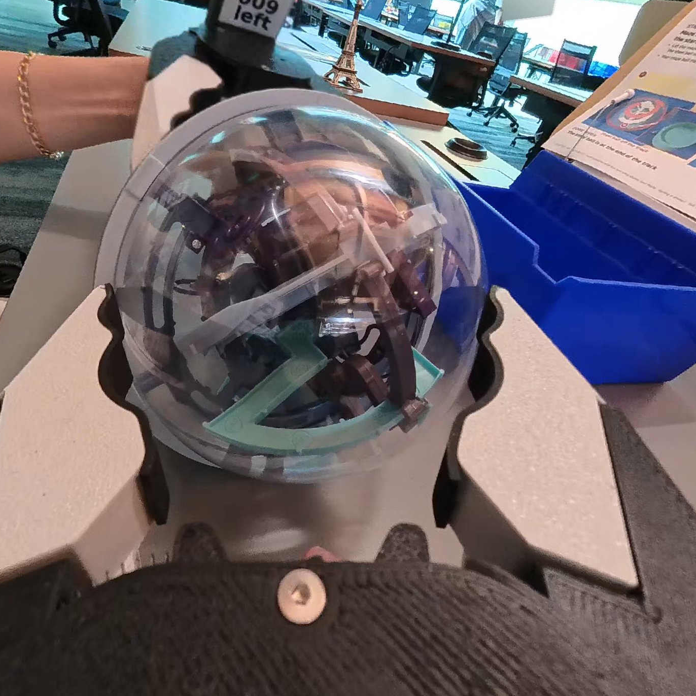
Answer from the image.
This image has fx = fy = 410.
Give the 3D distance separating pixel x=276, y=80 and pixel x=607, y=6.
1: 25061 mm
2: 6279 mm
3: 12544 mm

2

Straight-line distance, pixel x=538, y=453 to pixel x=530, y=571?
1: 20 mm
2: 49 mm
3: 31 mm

1

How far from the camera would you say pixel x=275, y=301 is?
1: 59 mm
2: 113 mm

2

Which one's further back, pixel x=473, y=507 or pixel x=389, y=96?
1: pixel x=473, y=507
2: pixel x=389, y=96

2

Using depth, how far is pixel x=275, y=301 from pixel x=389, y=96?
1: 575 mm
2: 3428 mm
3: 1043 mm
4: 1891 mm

3

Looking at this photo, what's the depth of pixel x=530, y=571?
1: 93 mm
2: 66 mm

2

